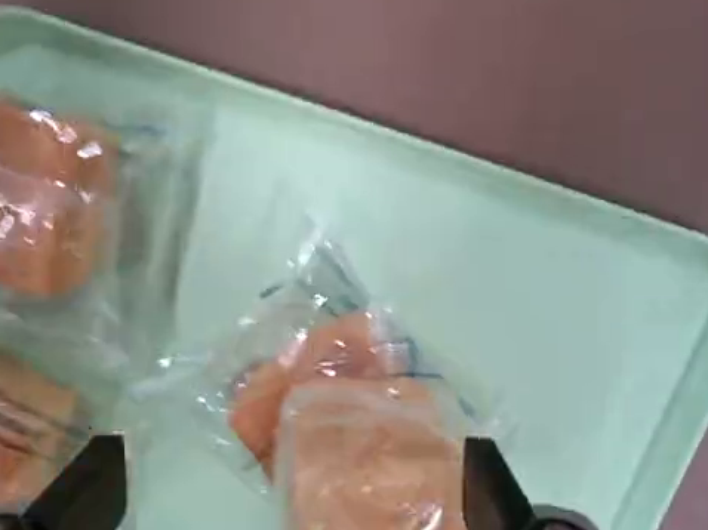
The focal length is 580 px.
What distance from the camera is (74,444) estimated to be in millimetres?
270

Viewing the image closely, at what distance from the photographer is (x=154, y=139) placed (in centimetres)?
26.2

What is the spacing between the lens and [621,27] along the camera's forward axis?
0.809ft

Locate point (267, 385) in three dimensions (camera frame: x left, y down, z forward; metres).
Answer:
(0.036, 0.050, 0.236)

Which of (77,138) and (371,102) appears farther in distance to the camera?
(371,102)

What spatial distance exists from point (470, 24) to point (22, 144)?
0.627 feet

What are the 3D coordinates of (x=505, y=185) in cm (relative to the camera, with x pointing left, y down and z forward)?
(-6.7, -3.5, 25.9)

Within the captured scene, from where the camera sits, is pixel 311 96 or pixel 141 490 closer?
pixel 311 96

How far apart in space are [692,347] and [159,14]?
0.286 metres

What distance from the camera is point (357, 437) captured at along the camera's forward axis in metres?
0.203

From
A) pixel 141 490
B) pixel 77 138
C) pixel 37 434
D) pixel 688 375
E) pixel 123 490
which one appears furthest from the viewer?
pixel 141 490

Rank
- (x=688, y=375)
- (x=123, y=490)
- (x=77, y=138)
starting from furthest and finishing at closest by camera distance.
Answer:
(x=688, y=375) > (x=77, y=138) > (x=123, y=490)

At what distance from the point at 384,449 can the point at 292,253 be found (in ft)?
0.342

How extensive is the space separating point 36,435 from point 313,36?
216 millimetres

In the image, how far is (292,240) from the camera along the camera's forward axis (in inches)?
10.52

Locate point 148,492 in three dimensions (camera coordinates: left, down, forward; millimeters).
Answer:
(106, 117, 292)

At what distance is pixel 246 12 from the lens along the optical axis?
0.253 meters

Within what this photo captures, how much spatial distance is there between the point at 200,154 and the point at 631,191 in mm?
194

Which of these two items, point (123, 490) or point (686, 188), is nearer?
point (123, 490)

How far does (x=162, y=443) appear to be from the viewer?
28.7cm

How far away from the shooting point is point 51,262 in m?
0.227

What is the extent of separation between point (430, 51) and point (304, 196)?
0.085 metres

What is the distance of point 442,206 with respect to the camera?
26.2 centimetres
